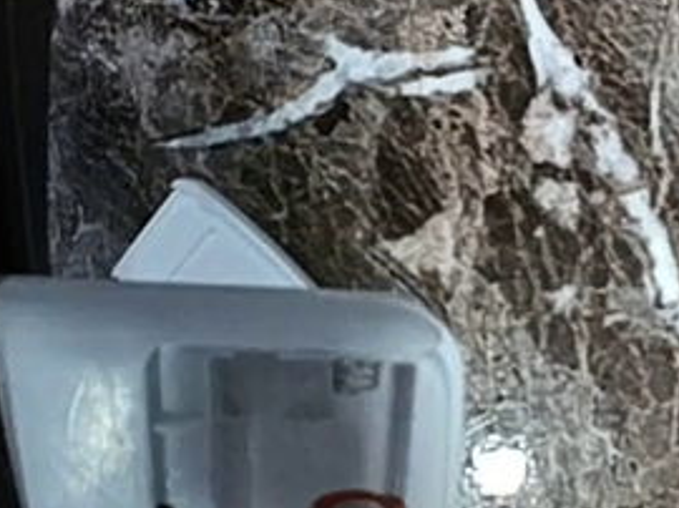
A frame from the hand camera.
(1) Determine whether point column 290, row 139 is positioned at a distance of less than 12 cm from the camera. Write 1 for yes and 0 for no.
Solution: 0
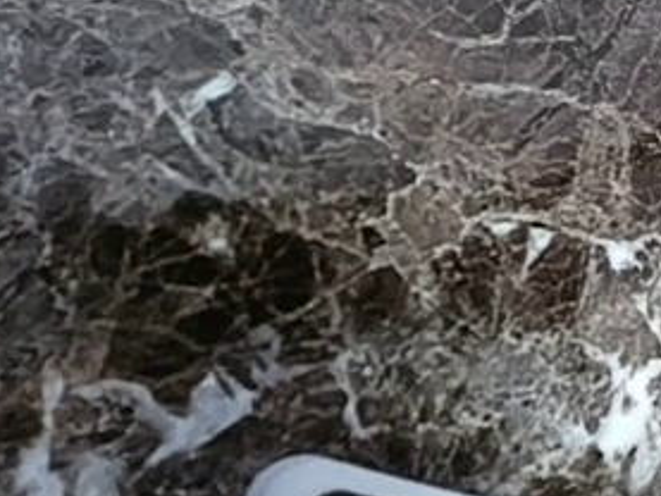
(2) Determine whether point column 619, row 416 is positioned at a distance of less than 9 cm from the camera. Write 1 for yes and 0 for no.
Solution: 0
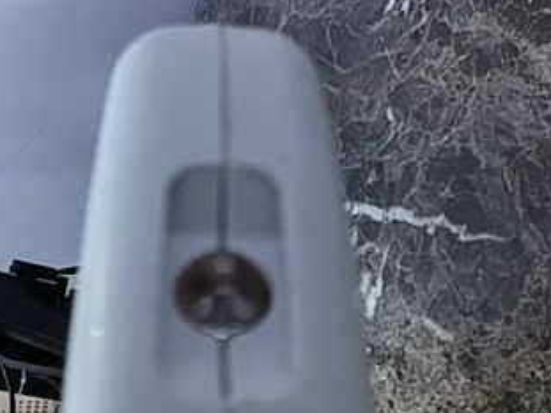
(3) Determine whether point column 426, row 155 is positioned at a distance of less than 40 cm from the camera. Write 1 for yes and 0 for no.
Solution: 1
